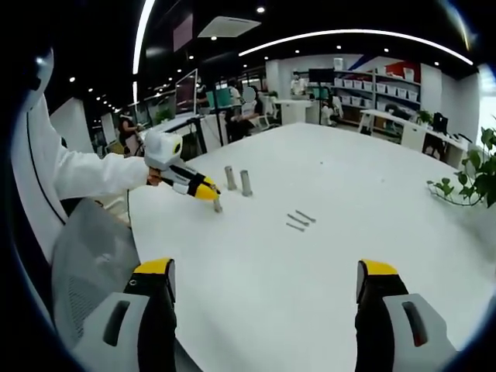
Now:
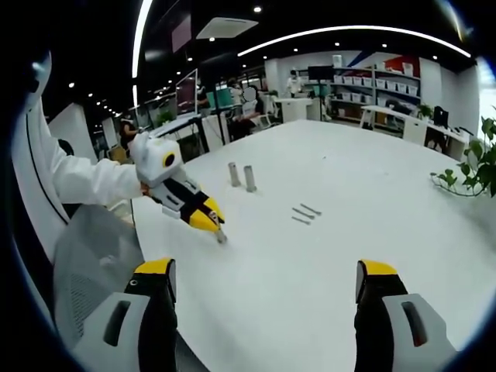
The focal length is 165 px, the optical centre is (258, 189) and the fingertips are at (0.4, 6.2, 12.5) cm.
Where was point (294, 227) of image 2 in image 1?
[289, 233]
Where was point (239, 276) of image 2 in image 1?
[235, 278]
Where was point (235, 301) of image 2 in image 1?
[231, 302]
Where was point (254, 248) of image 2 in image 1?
[249, 252]
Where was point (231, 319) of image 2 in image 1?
[226, 320]
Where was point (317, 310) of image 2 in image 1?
[310, 314]
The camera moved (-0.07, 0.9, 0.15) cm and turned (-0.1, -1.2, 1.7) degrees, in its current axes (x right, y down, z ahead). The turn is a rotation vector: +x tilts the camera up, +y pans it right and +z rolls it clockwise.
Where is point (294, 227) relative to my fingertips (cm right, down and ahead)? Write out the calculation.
In image 1: (289, 233)
Lens distortion: small
With the camera's turn undone = (289, 233) rotated by (0.1, 1.2, -1.7) degrees = (294, 232)
Parallax in y = 232 - 227 = 5 px, too small to triangulate
Estimated depth ~ 29.4 cm
Right of the camera ~ 6.8 cm
Down from the camera ~ 7.0 cm
From the fingertips = (right, down, depth) - fingertips = (6.8, 7.0, 29.4) - (0.4, 6.2, 12.5) = (6.4, 0.8, 16.9) cm
Would closing now pinch that exact spot? no
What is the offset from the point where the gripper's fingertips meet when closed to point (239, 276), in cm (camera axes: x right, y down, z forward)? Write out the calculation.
In image 1: (235, 278)
Lens distortion: too large to triangulate
Estimated depth ~ 22.4 cm
Right of the camera ~ -2.8 cm
Down from the camera ~ 13.1 cm
From the fingertips = (right, down, depth) - fingertips = (-2.8, 13.1, 22.4) - (0.4, 6.2, 12.5) = (-3.2, 6.9, 9.9) cm
Would closing now pinch that exact spot? no
